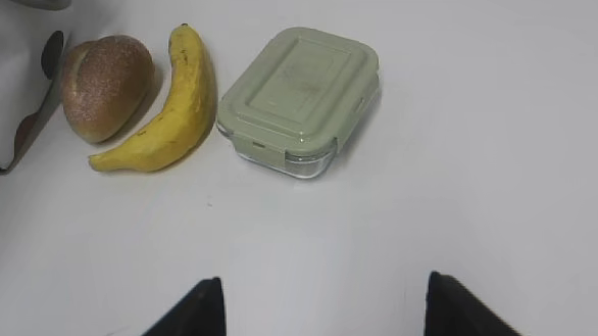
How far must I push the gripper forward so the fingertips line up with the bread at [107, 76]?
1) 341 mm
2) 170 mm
1
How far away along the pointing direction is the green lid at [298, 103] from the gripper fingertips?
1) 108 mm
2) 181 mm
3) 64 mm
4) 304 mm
4
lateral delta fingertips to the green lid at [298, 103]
Left: 15 mm.
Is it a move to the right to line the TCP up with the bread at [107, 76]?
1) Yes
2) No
2
